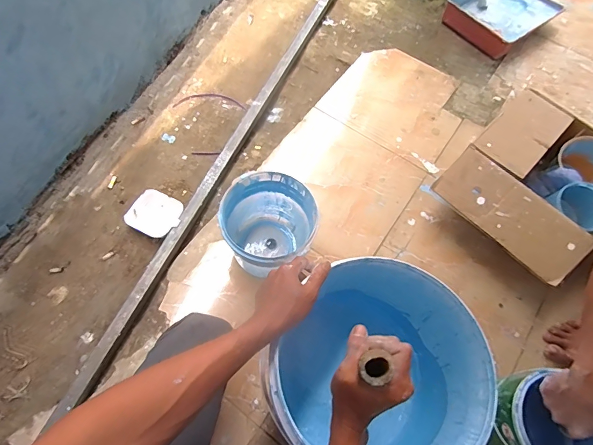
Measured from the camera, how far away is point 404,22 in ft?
4.62

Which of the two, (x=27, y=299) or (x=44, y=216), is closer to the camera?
(x=27, y=299)

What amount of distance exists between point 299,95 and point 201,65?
0.35 m

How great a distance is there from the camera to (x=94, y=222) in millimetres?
947

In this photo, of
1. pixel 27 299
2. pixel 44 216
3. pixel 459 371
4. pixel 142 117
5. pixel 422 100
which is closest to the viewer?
pixel 459 371

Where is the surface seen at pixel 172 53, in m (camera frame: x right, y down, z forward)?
(-0.419, -0.569, 1.232)

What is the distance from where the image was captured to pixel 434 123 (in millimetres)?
1194

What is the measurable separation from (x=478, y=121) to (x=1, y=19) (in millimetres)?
1252

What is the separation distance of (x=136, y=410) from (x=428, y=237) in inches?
33.78

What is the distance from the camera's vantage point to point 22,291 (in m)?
0.87

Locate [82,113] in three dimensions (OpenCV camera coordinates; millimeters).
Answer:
(-570, -291, 957)

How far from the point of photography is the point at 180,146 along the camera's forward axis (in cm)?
109.0

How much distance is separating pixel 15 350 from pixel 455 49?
1.60 m

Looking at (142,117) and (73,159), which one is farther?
(142,117)

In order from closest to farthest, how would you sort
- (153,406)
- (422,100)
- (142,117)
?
(153,406), (142,117), (422,100)

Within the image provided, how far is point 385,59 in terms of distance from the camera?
130.0 cm

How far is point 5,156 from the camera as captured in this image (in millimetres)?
803

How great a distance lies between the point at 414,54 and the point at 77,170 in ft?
3.87

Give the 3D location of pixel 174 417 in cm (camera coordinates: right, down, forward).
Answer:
(-12.4, 19.8, 37.1)

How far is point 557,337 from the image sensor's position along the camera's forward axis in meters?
0.93

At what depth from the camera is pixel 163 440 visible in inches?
14.28

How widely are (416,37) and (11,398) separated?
159.8 centimetres

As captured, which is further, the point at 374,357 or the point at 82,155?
the point at 82,155
